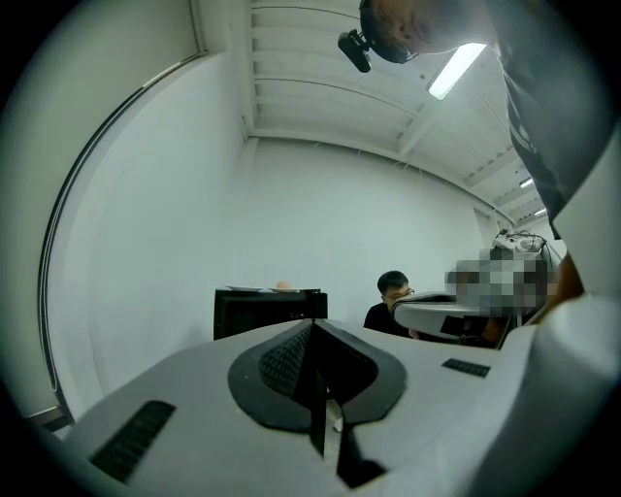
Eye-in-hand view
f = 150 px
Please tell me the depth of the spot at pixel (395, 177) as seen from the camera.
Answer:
1.67 m, roughly.
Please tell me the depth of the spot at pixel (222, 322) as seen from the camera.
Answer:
0.38 m, roughly.
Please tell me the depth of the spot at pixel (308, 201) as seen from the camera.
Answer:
1.42 m, roughly.
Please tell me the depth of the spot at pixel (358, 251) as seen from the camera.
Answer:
1.39 m, roughly.
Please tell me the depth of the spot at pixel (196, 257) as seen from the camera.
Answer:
0.81 m, roughly.
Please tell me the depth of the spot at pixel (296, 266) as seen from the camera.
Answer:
1.28 m, roughly.
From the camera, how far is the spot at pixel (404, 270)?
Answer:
1.42 m from the camera.
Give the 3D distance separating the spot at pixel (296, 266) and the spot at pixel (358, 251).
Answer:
About 0.61 m apart.
